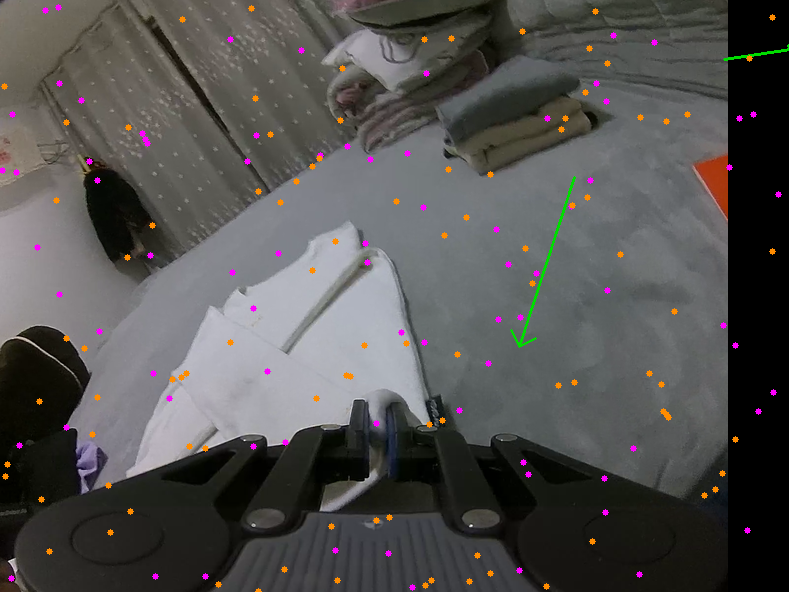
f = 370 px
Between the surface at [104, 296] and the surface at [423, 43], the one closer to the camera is the surface at [423, 43].
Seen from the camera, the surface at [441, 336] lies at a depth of 10 in.
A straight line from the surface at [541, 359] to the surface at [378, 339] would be 5 in long.
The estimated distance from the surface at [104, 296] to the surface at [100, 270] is 9 in.
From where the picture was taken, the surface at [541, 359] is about 7 in away.
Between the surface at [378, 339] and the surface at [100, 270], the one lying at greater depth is the surface at [100, 270].
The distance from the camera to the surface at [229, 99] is 87 in.
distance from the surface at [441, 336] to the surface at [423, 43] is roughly 35 in
